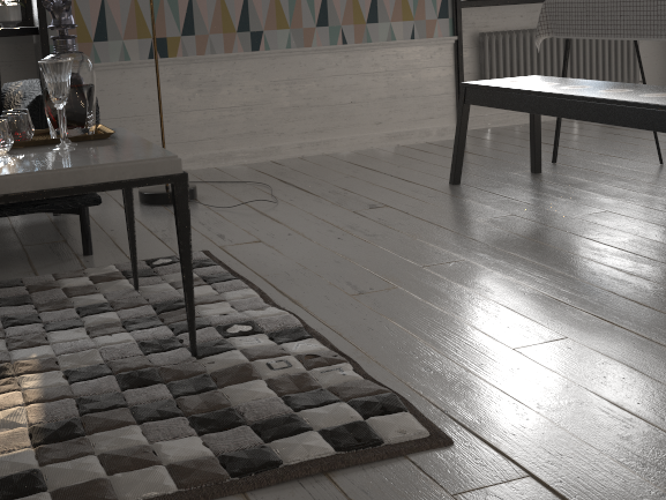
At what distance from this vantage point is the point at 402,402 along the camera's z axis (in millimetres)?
2123

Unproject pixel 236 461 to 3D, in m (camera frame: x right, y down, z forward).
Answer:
(-0.18, 0.38, 1.91)

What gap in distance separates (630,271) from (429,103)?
2.99 m

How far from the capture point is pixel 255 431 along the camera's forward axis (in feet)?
6.68

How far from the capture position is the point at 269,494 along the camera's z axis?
1.82 m

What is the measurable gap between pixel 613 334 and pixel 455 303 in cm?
48

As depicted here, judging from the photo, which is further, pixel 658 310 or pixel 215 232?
pixel 215 232

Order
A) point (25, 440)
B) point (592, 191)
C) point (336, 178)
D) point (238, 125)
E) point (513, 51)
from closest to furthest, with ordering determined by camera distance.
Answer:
point (25, 440) < point (592, 191) < point (336, 178) < point (238, 125) < point (513, 51)

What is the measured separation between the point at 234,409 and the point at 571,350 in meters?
0.82

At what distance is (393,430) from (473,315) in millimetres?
784

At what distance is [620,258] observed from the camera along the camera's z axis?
3.19 meters

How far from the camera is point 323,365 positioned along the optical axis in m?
2.35

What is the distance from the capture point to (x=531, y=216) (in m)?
3.83

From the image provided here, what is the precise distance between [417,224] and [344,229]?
27cm

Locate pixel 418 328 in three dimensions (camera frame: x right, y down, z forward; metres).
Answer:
(0.22, 0.20, 2.65)

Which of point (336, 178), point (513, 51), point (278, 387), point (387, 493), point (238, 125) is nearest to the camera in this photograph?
point (387, 493)

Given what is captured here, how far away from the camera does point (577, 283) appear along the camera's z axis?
2.95 metres

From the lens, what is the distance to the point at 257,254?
3507 millimetres

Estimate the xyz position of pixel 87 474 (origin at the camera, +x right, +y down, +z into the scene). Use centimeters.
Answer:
(-44, 40, 189)

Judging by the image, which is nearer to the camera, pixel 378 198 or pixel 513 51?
pixel 378 198

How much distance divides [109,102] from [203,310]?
262cm

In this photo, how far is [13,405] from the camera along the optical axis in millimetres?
2224
